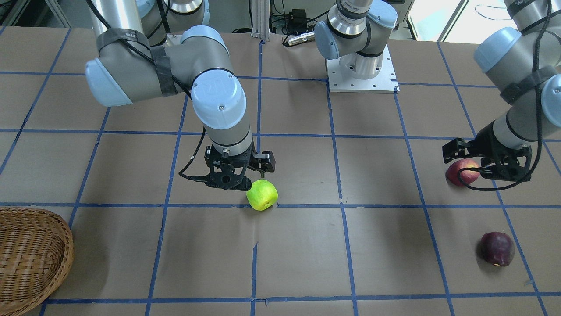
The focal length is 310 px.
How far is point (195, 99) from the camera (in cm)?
43.1
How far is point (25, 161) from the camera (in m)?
0.884
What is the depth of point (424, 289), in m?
0.765
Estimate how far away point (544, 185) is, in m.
0.930
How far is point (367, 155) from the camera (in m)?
0.951
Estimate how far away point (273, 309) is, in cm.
72.4
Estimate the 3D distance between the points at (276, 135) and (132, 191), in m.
0.452
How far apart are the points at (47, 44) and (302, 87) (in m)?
0.962
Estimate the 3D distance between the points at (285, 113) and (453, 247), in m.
0.633
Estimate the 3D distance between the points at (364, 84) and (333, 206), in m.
0.481
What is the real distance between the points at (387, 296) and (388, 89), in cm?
68.7
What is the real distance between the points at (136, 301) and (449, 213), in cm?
85.3
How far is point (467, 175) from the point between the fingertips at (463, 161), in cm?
14.9
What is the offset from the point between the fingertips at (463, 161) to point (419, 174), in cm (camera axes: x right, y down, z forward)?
-2.8, 4.2, 17.6
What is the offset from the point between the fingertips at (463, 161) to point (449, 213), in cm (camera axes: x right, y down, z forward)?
3.3, 14.7, 11.9
